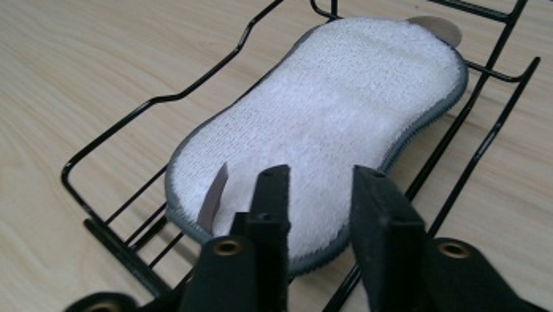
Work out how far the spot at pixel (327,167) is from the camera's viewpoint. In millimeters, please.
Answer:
147 millimeters, roughly.
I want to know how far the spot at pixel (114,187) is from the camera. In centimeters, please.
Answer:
Maybe 21.7 centimeters.
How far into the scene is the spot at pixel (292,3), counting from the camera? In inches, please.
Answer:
It's roughly 12.2 inches from the lens.
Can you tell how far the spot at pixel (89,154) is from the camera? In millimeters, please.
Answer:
About 236 millimeters.
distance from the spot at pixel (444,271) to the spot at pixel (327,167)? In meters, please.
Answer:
That's roughly 0.088 meters.
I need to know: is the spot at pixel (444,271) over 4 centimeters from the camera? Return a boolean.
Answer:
True
